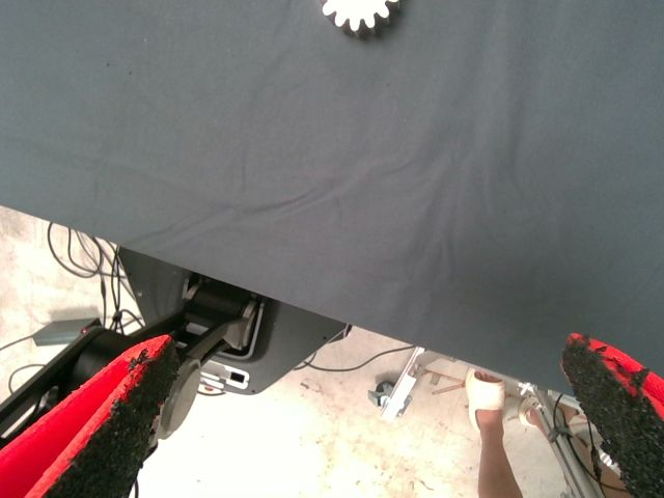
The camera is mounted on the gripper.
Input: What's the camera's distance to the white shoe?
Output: 1253 mm
